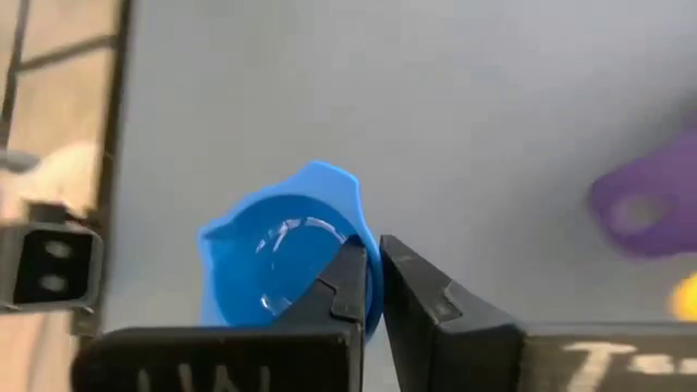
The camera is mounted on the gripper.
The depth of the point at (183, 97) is 25.4 centimeters.
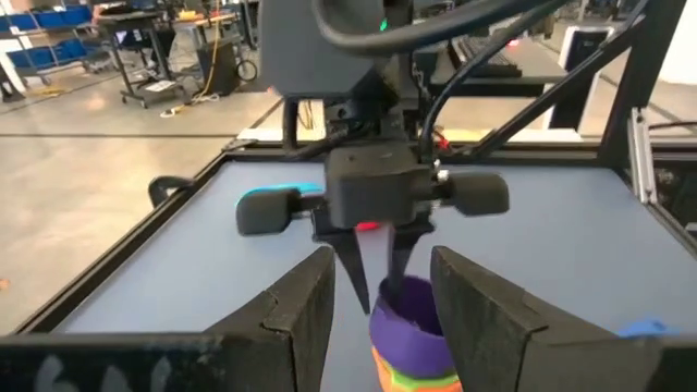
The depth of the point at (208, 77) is 388.4 centimeters.
